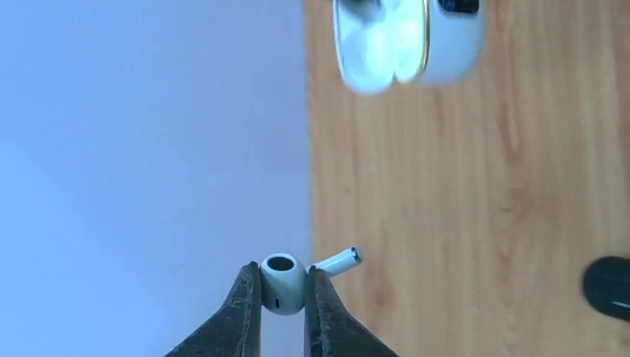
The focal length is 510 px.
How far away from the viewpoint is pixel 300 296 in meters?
0.144

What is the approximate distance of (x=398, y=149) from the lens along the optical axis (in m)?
0.555

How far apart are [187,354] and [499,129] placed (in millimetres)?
406

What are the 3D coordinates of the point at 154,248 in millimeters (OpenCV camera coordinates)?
(-196, 85, 609)

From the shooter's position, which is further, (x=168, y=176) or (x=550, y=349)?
(x=168, y=176)

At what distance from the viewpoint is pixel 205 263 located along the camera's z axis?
0.638 meters

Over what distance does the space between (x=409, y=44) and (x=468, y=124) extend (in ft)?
0.995

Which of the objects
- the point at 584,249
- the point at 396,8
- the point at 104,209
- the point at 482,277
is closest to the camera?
the point at 396,8

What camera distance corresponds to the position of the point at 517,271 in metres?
0.415

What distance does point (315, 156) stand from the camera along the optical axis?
2.341ft

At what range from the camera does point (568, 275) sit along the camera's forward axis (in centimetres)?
37.7

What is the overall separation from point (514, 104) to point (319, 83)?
0.327 meters

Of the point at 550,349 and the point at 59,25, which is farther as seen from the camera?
the point at 59,25

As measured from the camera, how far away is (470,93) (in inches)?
18.55

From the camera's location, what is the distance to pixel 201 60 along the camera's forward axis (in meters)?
0.673

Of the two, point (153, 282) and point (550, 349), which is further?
point (153, 282)

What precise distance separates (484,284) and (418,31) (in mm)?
319

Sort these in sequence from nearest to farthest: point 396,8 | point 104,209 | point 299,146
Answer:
point 396,8, point 104,209, point 299,146

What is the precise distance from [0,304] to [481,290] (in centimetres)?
48.9

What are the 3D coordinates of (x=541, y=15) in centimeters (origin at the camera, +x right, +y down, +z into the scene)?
(17.5, -12.6, 41.2)

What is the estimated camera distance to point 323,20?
70.6cm

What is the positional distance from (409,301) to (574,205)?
20.7 centimetres

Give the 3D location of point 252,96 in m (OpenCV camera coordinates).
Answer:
(-0.086, -0.112, 0.703)
